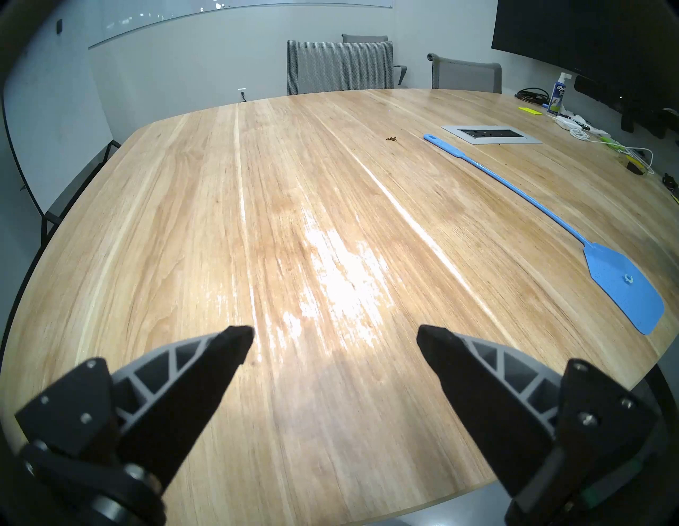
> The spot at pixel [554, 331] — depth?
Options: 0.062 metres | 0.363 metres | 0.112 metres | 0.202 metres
0.202 metres
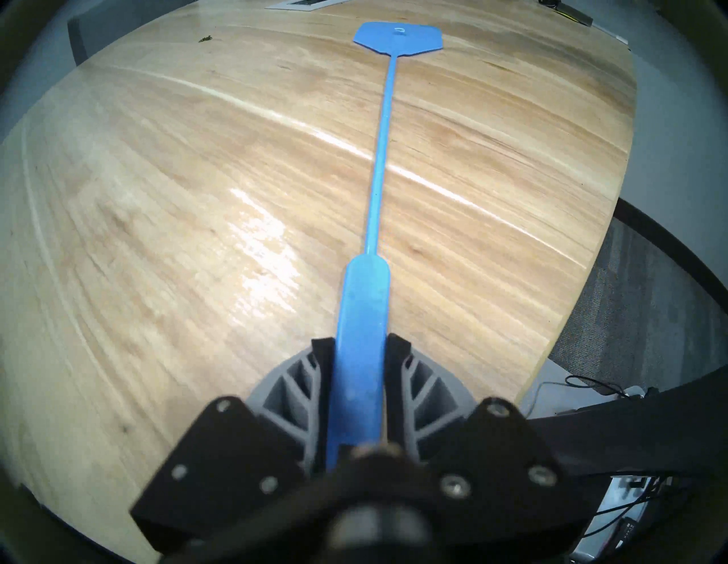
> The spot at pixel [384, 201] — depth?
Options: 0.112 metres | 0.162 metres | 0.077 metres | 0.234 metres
0.162 metres
